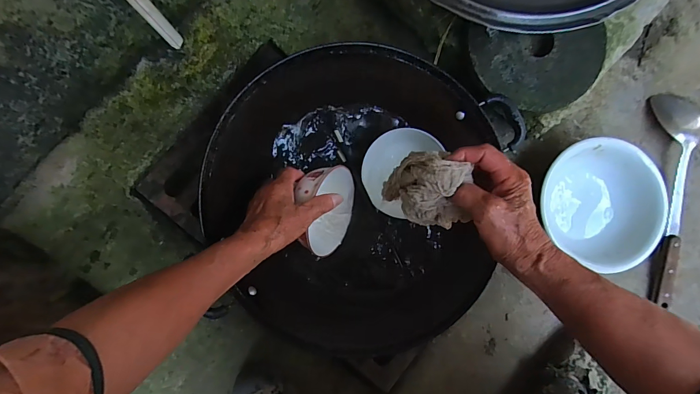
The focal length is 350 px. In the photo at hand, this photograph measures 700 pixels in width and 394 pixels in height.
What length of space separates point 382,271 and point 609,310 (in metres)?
0.286

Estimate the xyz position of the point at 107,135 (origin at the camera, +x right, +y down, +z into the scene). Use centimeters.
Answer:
(-36.0, -9.1, 51.4)

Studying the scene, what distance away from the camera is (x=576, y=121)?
1.931 ft

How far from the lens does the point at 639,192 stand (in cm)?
53.5

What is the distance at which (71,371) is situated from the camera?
8.81 inches

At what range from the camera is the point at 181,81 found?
52.8 cm

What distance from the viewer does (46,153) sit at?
1.655 ft

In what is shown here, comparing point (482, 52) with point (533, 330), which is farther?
point (533, 330)

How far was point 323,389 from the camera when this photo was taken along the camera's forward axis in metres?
0.534

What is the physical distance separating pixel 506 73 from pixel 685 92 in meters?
0.391

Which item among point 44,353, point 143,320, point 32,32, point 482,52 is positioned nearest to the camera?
point 44,353

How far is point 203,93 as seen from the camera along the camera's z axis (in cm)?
53.5

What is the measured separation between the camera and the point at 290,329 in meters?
0.450

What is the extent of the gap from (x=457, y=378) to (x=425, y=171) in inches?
15.46

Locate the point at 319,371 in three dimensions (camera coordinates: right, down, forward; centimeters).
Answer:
(-4.8, 26.8, 53.3)

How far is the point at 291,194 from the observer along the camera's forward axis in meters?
0.406

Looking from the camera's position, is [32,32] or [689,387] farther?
[32,32]

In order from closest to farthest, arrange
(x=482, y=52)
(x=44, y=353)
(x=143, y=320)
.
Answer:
(x=44, y=353)
(x=143, y=320)
(x=482, y=52)

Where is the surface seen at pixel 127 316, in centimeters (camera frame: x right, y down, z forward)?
(-16.4, 8.8, 25.5)

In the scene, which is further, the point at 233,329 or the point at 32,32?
the point at 233,329

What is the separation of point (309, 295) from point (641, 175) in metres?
0.531

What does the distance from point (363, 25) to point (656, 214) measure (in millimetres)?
542

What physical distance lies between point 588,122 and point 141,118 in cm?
72.2
